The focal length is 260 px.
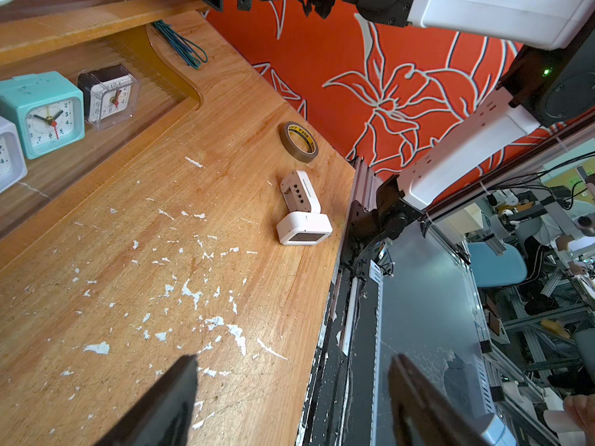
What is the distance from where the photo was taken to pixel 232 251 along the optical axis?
1.214 feet

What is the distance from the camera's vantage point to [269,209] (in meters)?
0.457

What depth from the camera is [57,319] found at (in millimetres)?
225

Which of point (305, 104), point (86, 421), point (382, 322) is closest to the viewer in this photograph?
point (86, 421)

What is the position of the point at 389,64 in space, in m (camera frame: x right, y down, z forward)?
(0.231, -0.375, 0.665)

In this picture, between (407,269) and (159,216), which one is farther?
(407,269)

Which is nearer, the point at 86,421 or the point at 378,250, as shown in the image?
the point at 86,421

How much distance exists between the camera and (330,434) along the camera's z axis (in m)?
0.337

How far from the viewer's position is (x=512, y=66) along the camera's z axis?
0.346 meters

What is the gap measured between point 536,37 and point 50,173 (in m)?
0.536

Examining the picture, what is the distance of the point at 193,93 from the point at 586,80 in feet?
1.674

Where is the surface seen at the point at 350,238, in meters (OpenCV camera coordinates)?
(0.113, 0.029, 0.570)

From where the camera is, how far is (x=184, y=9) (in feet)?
0.969

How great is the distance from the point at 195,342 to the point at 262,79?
0.593 meters

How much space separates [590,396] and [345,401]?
2.286 ft

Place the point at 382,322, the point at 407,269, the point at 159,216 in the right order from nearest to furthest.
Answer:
1. the point at 159,216
2. the point at 382,322
3. the point at 407,269

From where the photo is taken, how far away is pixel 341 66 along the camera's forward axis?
2.271ft

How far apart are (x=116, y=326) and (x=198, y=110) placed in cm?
35.1

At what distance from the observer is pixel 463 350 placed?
2.123 feet

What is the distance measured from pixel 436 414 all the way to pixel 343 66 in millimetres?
758

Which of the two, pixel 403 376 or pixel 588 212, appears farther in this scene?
pixel 588 212

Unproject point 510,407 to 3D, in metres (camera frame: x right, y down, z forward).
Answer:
(0.491, 0.400, 0.635)

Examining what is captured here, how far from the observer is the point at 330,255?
1.648 feet
